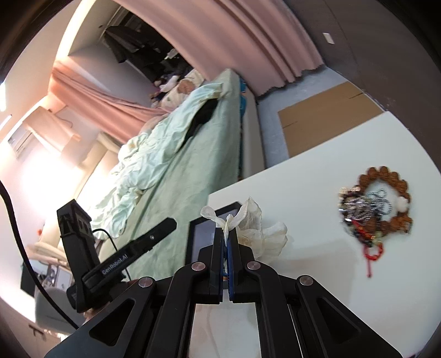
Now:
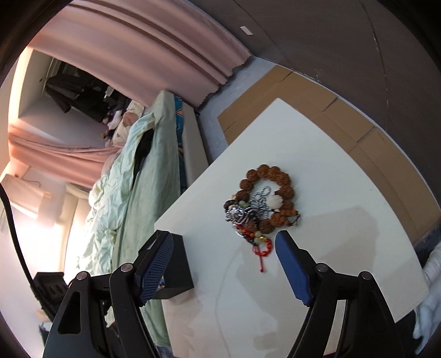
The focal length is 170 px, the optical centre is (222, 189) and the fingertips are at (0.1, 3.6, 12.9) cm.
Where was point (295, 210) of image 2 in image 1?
[410, 218]
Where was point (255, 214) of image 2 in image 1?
[378, 213]
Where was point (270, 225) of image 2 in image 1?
[390, 228]
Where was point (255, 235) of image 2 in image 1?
[373, 236]
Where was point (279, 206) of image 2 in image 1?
[404, 210]
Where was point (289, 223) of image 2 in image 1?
[405, 229]
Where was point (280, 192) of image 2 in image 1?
[404, 197]
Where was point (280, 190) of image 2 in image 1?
[404, 195]
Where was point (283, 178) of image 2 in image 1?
[404, 185]
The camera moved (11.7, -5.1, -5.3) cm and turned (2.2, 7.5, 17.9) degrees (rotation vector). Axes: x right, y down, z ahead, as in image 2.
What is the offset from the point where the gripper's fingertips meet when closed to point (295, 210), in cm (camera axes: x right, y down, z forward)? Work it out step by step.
Match in image 1: (410, 218)
Lens distortion: too large to triangulate
Estimated depth ≈ 17.5 cm
Right of the camera ≈ 8.0 cm
Down from the camera ≈ 2.3 cm
From the fingertips = (right, down, depth) - fingertips = (8.0, 2.3, 17.5) - (0.1, 3.6, 12.9) = (7.9, -1.3, 4.6) cm
Between the fingers? no
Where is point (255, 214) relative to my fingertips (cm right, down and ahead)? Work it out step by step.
Match in image 1: (378, 213)
Lens distortion: too large to triangulate
Estimated depth ≈ 20.4 cm
Right of the camera = (x - centre x) * depth / focal length = (255 - 222) * 20.4 / 170 = 4.0 cm
Down from the camera = (y - centre y) * depth / focal length = (214 - 189) * 20.4 / 170 = 3.0 cm
From the fingertips = (right, down, depth) - fingertips = (4.0, 3.0, 20.4) - (0.1, 3.6, 12.9) = (3.9, -0.6, 7.5) cm
Between the fingers? no
